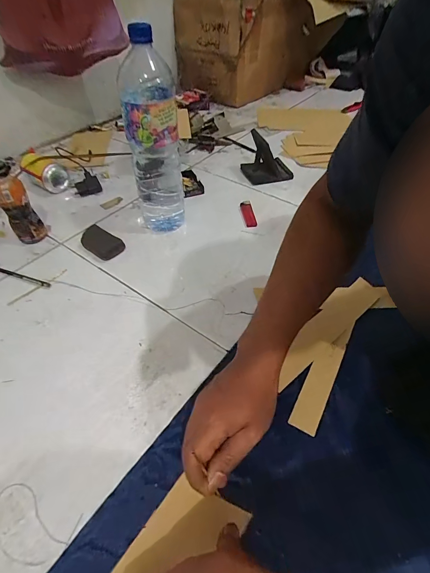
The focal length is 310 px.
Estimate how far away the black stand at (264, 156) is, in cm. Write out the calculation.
Opposite edges: (250, 130), (291, 180)
True span ≈ 15.6 cm
Apparent span = √((291 - 250)² + (180 - 130)²) = 65 px
Distance = focal length × true span / apparent span = 310 × 15.6 / 65 = 74.4 cm
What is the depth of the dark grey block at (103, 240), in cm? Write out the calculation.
Opposite edges: (83, 232), (120, 254)
True span ≈ 8.1 cm
Apparent span = √((120 - 83)² + (254 - 232)²) = 43 px
Distance = focal length × true span / apparent span = 310 × 8.1 / 43 = 58.4 cm
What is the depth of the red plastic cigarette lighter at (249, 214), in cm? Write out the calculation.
Opposite edges: (243, 201), (252, 227)
True span ≈ 6.0 cm
Apparent span = √((252 - 243)² + (227 - 201)²) = 28 px
Distance = focal length × true span / apparent span = 310 × 6.0 / 28 = 66.4 cm
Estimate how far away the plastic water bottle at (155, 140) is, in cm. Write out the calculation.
Opposite edges: (135, 22), (168, 232)
True span ≈ 36.5 cm
Apparent span = √((168 - 135)² + (232 - 22)²) = 213 px
Distance = focal length × true span / apparent span = 310 × 36.5 / 213 = 53.1 cm
